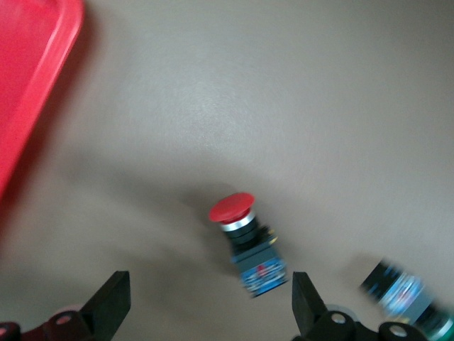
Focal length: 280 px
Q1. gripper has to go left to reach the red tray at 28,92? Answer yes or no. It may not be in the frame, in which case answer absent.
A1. Yes.

